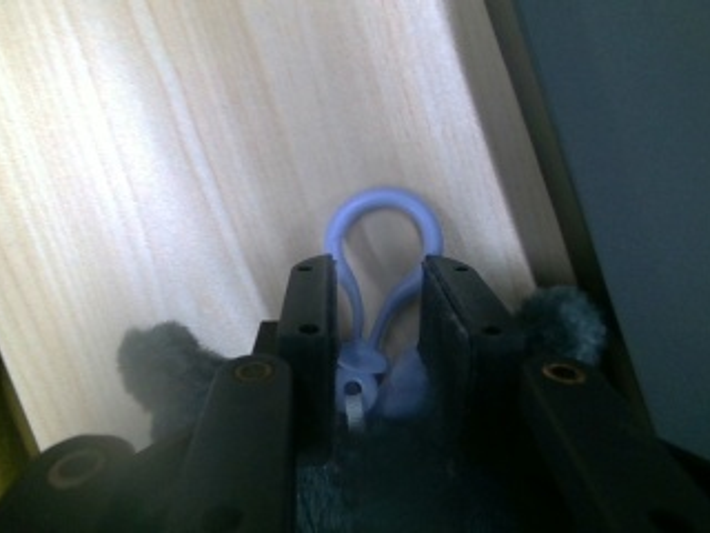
In the real scene, the spot at [484, 332] and the spot at [176, 69] are separated by 9.9 centimetres, point to point.
Judging by eye, the spot at [353, 334] is 10.7 centimetres from the camera.
The camera is separated from the spot at [5, 440] by 19.7 centimetres.
Measured point to point, the spot at [435, 152] and the spot at [94, 292] are 10.2 centimetres apart.
